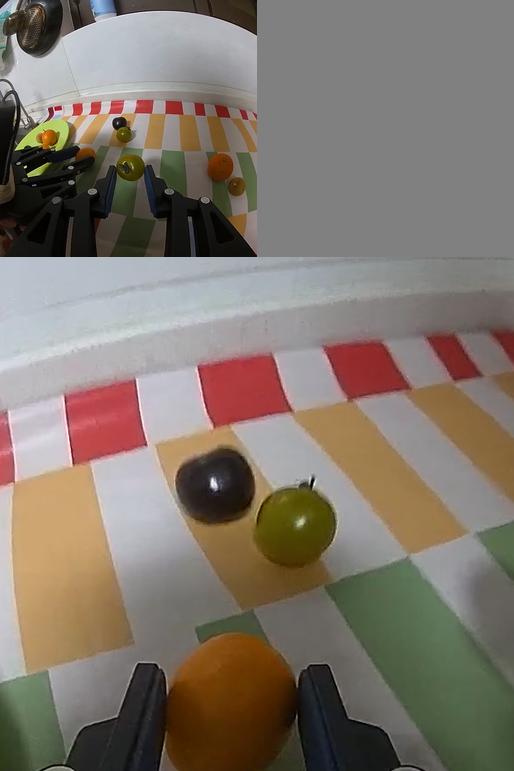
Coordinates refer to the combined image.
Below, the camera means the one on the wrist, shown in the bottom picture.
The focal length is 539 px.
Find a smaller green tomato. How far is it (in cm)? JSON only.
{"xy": [297, 523], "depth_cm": 18.5}
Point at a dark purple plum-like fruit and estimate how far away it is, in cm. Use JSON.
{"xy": [212, 485], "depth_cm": 20.1}
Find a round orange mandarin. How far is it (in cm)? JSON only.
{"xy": [231, 708], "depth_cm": 11.3}
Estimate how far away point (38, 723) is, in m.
0.154
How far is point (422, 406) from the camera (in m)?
0.273
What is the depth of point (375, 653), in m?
0.168
